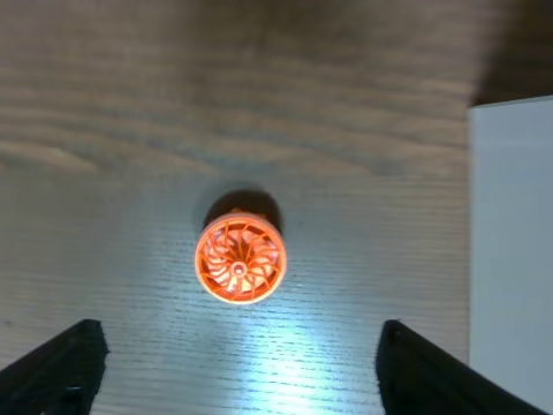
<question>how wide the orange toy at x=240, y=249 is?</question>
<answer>5.0 centimeters</answer>
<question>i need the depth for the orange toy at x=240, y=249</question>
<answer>20.3 centimeters</answer>
